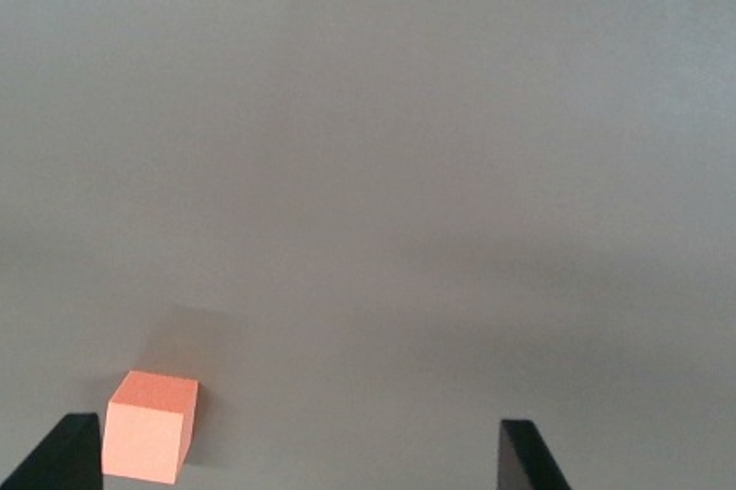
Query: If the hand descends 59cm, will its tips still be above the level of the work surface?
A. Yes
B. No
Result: B.
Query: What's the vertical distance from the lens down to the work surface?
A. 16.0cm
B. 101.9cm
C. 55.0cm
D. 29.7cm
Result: C.
